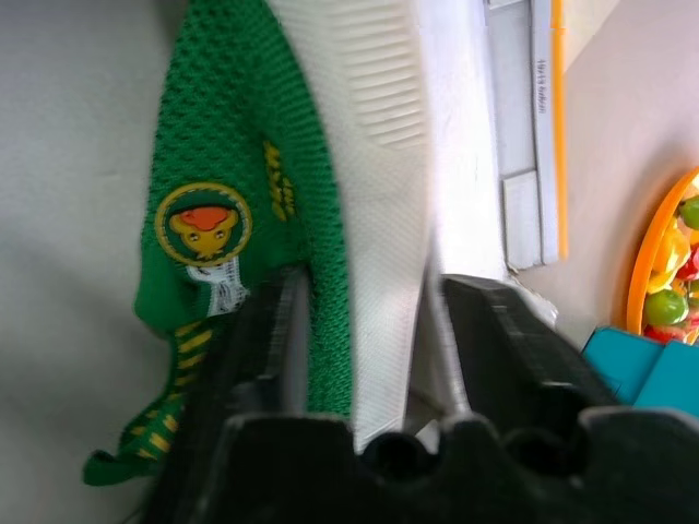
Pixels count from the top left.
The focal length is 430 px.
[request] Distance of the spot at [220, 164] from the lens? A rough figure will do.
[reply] I'd say 0.10 meters.
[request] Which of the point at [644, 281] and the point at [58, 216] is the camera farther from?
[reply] The point at [644, 281] is the more distant one.
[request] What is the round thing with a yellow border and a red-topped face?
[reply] A cartoon animal emblem.
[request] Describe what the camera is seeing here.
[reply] Dark gripper jaws reach in from the bottom edge around a green mesh item with yellow markings and a white textured strip beside it. To the right are some white and grey panels with an orange edge, an orange dish of colourful pieces and a teal object, all on a pale surface.
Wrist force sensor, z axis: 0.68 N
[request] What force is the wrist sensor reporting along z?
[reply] 0.68 N
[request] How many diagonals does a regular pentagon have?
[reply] A regular pentagon has five diagonals.
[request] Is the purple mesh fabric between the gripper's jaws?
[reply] The mesh fabric is green, not purple.
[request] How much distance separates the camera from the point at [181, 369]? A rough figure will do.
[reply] The camera is 0.12 meters from the point at [181, 369].
